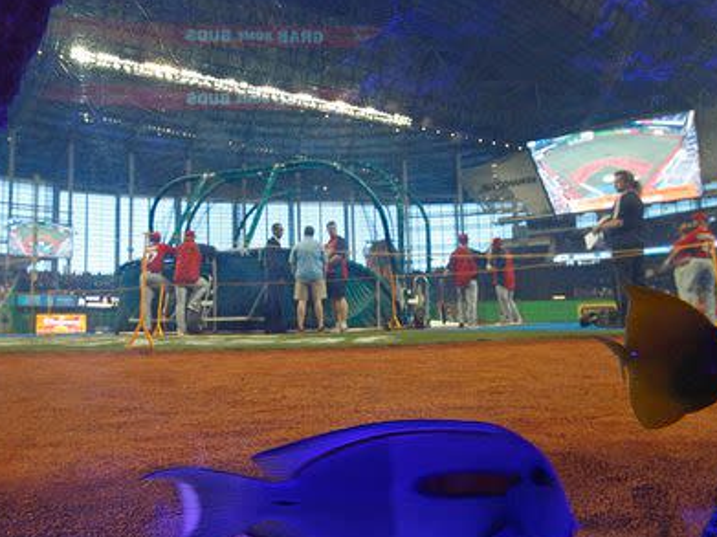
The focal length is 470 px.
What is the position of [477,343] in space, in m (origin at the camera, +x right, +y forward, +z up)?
(0.25, 1.07, -0.17)

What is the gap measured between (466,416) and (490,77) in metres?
0.75

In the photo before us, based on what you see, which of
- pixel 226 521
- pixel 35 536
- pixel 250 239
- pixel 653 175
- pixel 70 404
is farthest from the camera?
pixel 250 239

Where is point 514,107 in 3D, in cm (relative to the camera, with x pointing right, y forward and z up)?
(34, 115, 36)

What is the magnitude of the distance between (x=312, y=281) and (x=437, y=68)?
58cm

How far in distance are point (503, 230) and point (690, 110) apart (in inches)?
15.3

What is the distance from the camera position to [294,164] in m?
1.13

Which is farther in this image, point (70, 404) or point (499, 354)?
point (499, 354)

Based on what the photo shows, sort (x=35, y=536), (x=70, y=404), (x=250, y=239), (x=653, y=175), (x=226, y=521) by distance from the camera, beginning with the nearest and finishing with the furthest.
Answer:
(x=226, y=521) < (x=35, y=536) < (x=70, y=404) < (x=653, y=175) < (x=250, y=239)

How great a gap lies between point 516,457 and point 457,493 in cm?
6

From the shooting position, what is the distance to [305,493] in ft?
1.30

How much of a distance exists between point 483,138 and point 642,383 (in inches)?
29.9

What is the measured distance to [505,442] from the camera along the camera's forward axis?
44 cm

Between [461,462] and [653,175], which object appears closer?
[461,462]

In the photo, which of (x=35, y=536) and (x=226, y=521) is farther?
(x=35, y=536)

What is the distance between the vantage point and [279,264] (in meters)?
1.28

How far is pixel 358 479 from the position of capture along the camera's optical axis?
0.41 meters

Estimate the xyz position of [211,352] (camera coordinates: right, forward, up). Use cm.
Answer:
(-39, 118, -22)

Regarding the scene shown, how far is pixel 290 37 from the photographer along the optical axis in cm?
102

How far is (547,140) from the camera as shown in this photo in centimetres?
115

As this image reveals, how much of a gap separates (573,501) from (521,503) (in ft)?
0.80

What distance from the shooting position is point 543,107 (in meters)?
1.12

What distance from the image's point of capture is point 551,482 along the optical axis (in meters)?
0.45
